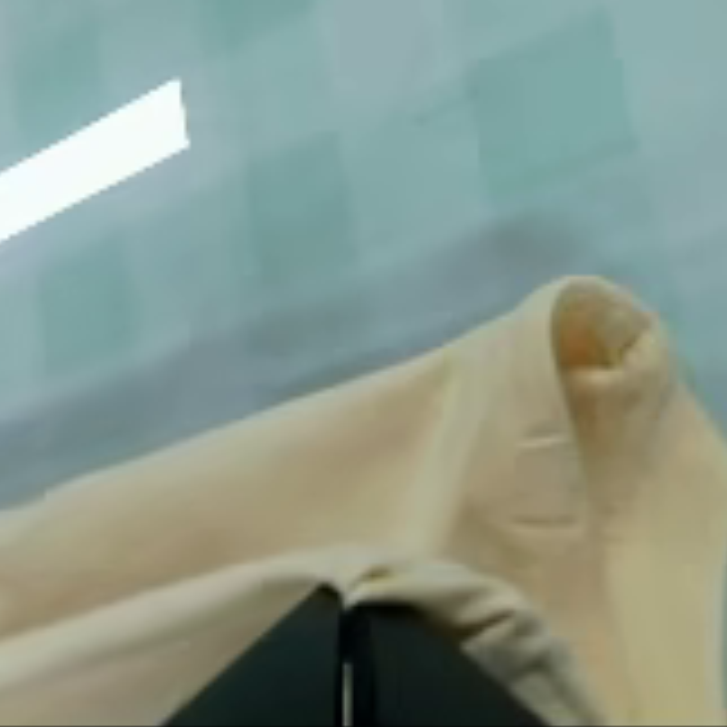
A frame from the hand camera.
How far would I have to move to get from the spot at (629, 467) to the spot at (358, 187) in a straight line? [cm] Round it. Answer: ~11 cm
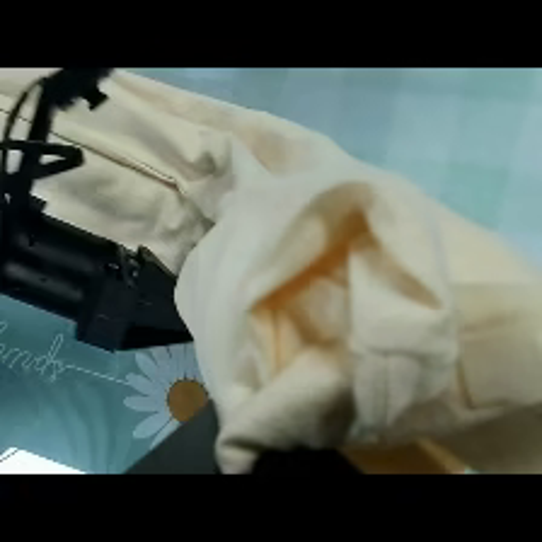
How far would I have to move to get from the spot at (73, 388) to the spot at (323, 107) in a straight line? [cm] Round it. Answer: ~32 cm
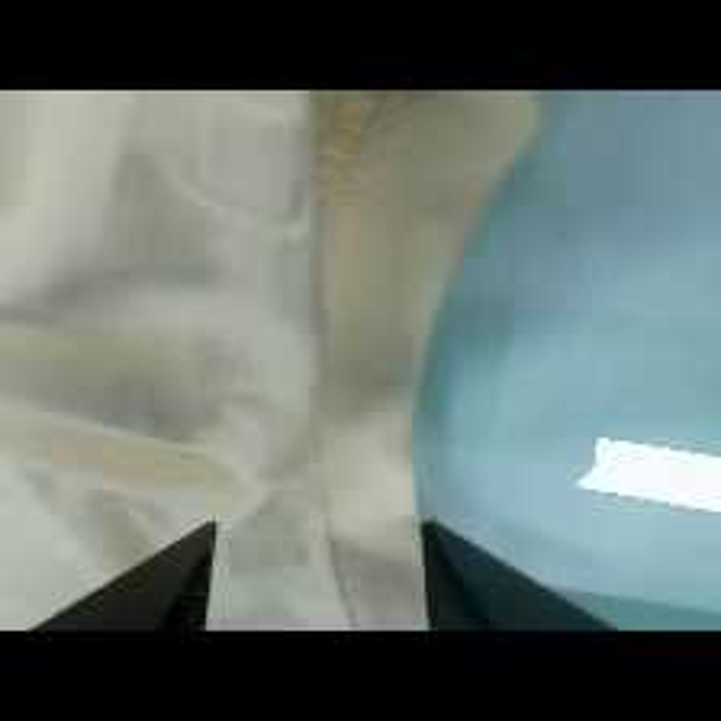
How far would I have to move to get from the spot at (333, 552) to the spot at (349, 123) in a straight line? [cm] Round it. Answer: ~12 cm
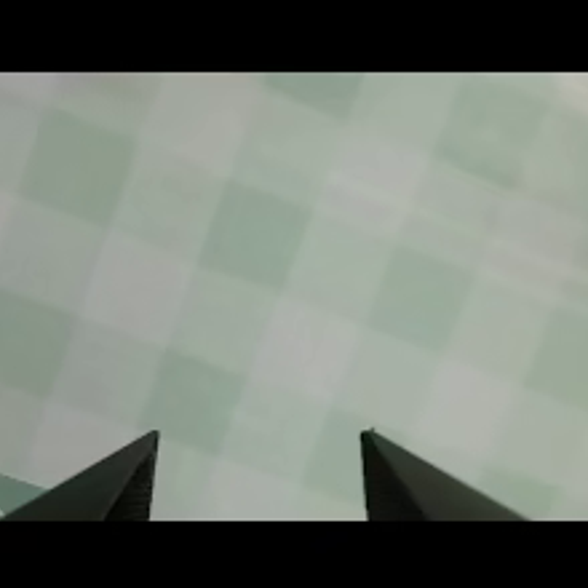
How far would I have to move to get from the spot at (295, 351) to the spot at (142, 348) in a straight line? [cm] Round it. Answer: ~7 cm
